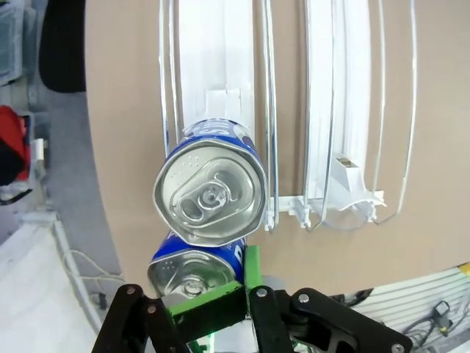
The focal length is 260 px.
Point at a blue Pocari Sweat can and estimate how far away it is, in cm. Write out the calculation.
Location: (209, 189)
Opposite edges: (155, 205), (260, 163)
Apparent span = √((260 - 155)² + (205 - 163)²) = 113 px
Actual span ≈ 5.1 cm
Depth = focal length × actual span / apparent span = 260 × 5.1 / 113 = 11.7 cm
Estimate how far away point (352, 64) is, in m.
0.221
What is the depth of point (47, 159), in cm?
114.6
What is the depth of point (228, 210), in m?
0.120
